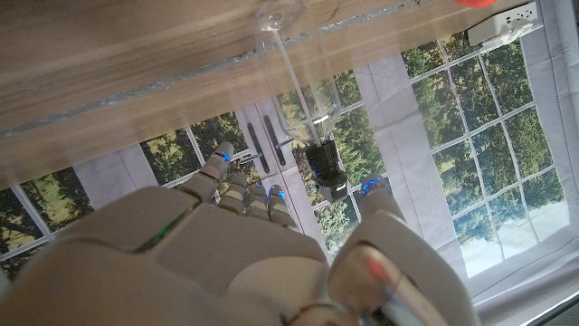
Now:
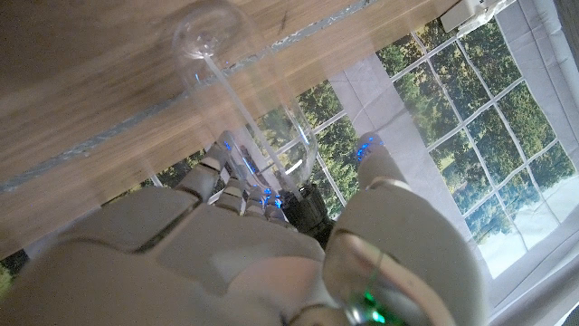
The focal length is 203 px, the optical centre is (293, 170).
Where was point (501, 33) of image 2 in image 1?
[522, 56]
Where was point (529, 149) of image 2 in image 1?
[525, 170]
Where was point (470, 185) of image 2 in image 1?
[464, 191]
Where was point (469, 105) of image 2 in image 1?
[478, 118]
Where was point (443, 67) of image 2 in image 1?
[461, 78]
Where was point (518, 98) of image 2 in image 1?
[526, 120]
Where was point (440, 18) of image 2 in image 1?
[466, 31]
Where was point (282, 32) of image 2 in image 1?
[331, 19]
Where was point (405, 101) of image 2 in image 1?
[420, 104]
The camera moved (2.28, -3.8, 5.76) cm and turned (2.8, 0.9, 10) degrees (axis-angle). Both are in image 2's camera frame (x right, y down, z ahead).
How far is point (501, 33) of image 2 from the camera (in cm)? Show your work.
Same point in image 1: (522, 56)
Lens distortion: small, but non-square pixels can throw off triangulation
Estimated depth ≈ 58.6 cm
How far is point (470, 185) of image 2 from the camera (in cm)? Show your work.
Same point in image 1: (464, 191)
Lens distortion: small
Without the rotation = (464, 191) rotated by (-2.8, -0.9, -10) degrees = (461, 171)
Parallax in y = 171 - 185 = -14 px
Pixels from centre = 171 - 170 = 1 px
Depth = (focal length · move down - pixels from centre · move ahead) / parallax = (203 · (-3.8) - 1 · 5.76) / (-14) = (-771.4 - 5.76) / (-14) = -777.16 / (-14) = 55.5 cm
